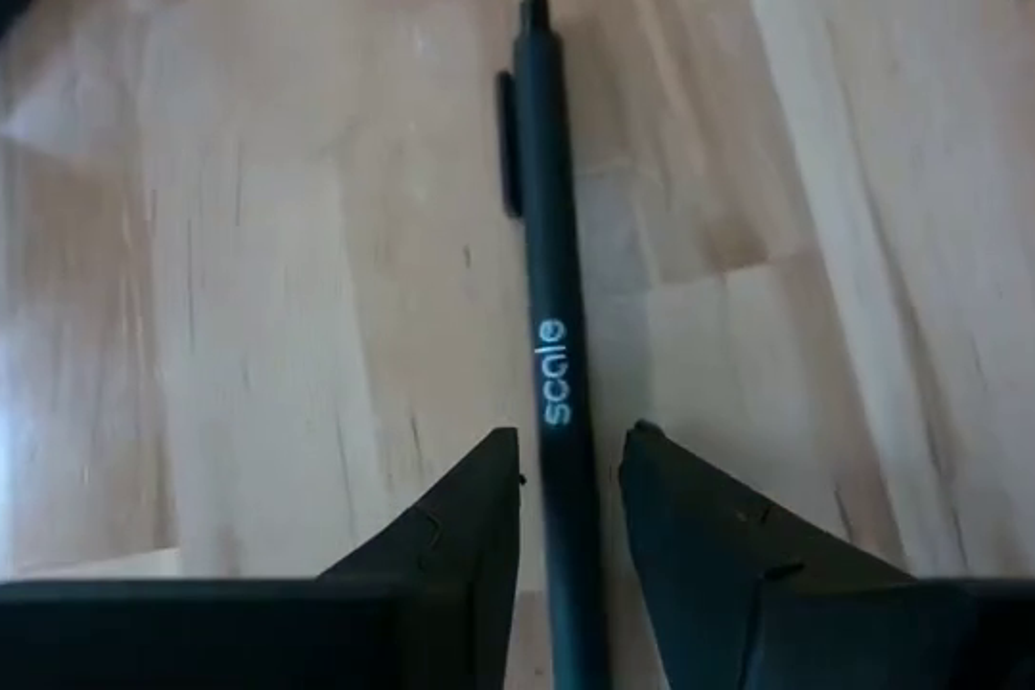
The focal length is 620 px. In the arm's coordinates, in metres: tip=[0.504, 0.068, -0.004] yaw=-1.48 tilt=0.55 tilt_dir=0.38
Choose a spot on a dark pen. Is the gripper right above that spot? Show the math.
Dark pen: pixel (533, 123)
Where the gripper would land: (581, 458)
Gap right in the image ≈ -0.007 m
Gap up in the image ≈ 0.061 m
Image right, in the arm's axes = (cos(yaw), sin(yaw)) = (cos(-1.48), sin(-1.48)) = (0.091, -0.996)
Image up, in the arm's axes = (-sin(yaw), cos(yaw)) = (0.996, 0.091)
Move = gap right · image right + gap up · image up = -0.007 · (0.091, -0.996) + 0.061 · (0.996, 0.091) = (0.060, 0.013) m
New position = tip + move = (0.504, 0.068) + (0.060, 0.013) = (0.564, 0.081) m
Length of the move = √(0.060² + 0.013²) = 0.061 m
Lined up (within 0.02 m)? 0.061 ≥ 0.02, so no
